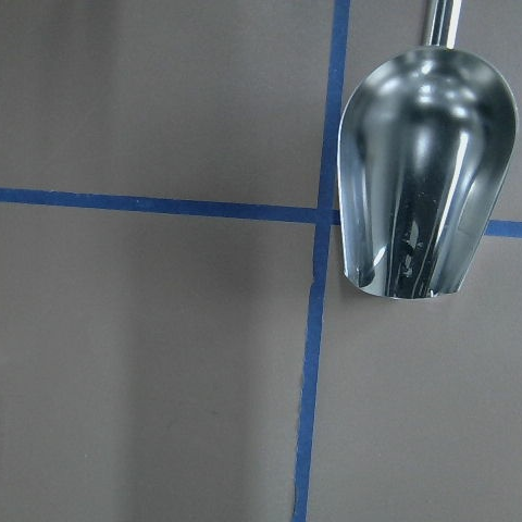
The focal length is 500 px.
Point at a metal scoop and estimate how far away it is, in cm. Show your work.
Pixel: (425, 185)
Edge pixels: (337, 149), (511, 149)
Apparent span = 511 - 337 = 174 px
Physical span ≈ 9.7 cm
Depth = focal length * physical span / apparent span = 500 * 9.7 / 174 = 27.9 cm
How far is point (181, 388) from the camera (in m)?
0.347
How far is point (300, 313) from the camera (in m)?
0.336
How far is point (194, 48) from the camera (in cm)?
33.7
